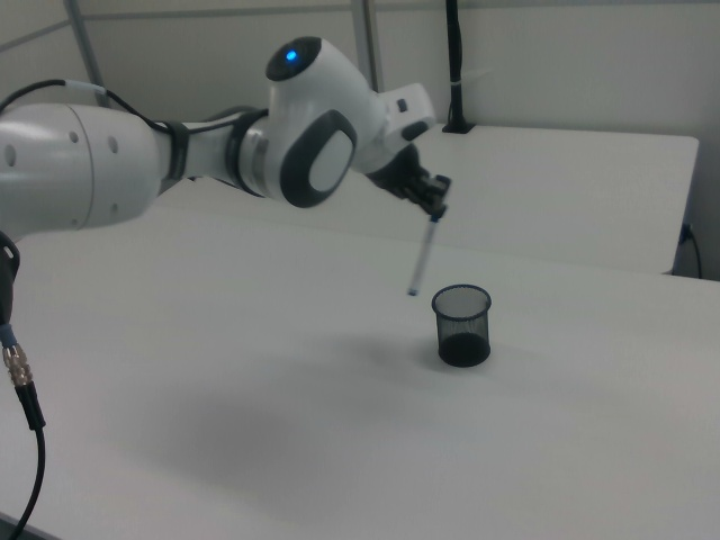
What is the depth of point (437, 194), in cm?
89.6
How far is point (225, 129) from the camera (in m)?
0.787
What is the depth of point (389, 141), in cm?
81.3
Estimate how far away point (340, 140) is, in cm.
74.5
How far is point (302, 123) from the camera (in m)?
0.727
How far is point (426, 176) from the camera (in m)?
0.900
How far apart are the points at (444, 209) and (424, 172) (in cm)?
10.4
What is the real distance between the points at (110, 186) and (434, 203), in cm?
48.2
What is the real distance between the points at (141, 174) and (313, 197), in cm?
21.4
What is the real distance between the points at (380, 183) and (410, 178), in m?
0.038
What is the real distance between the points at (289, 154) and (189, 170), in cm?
12.4
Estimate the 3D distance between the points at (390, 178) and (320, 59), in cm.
20.3
